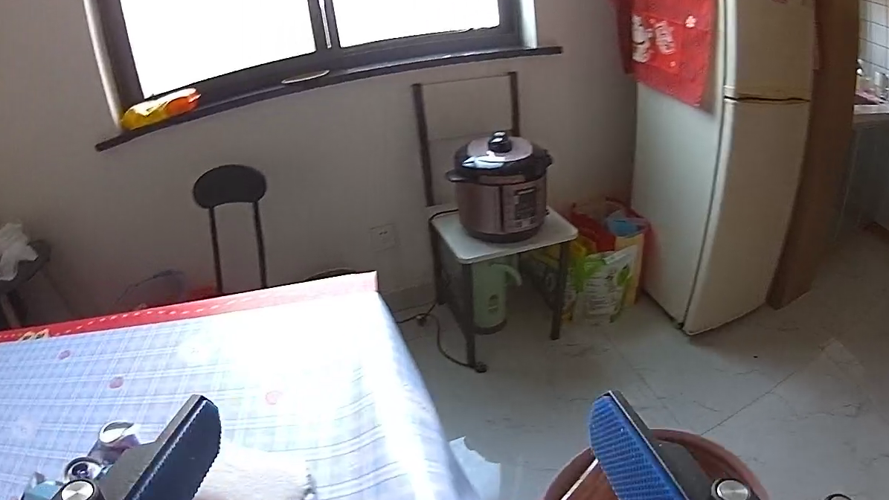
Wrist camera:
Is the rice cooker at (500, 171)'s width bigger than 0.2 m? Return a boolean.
True
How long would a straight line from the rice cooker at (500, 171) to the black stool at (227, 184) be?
Best guess: 0.77 m.
